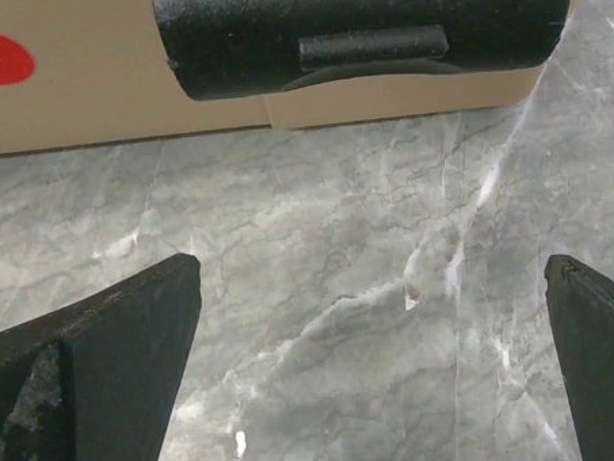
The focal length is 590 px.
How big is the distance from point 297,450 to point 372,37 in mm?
154

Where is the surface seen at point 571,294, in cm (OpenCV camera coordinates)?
(5.7, 1.4, 12.2)

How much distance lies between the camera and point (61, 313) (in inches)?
4.41

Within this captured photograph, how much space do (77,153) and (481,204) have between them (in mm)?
161

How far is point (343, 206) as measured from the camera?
0.225 m

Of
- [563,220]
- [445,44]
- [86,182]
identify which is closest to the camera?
[445,44]

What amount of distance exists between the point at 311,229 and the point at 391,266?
0.109 feet

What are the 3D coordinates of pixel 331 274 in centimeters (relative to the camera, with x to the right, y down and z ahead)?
(0.9, 1.6, 21.5)

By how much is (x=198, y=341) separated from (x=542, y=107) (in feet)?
0.537

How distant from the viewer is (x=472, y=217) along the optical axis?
0.218m

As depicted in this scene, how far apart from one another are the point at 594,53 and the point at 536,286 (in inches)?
4.56

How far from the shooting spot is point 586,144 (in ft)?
0.741

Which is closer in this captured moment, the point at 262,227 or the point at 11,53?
the point at 11,53

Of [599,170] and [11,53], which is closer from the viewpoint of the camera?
[11,53]

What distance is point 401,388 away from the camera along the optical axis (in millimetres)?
196

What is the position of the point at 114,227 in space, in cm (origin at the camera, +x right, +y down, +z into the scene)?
(-7.0, -0.2, 23.2)

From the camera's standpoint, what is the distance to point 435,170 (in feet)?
0.748

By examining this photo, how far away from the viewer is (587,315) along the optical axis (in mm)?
112

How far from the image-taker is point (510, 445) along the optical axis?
18.5 centimetres

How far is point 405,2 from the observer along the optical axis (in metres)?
0.068

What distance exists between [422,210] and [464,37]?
154 mm

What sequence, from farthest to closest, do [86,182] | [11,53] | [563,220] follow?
[86,182] → [563,220] → [11,53]

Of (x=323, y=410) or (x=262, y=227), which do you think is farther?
(x=262, y=227)
